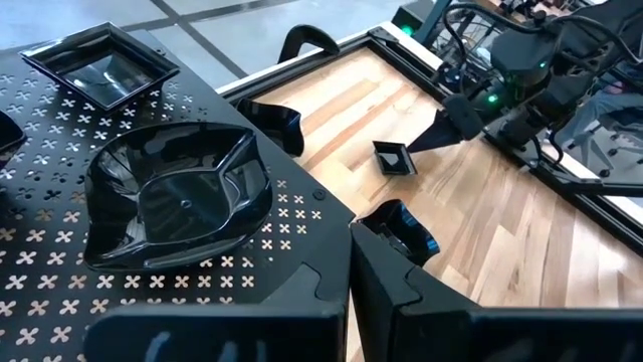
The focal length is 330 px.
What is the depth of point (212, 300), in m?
0.167
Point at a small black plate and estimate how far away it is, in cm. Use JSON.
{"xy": [402, 230], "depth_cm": 42.2}
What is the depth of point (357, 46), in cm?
69.2
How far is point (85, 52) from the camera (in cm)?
21.9
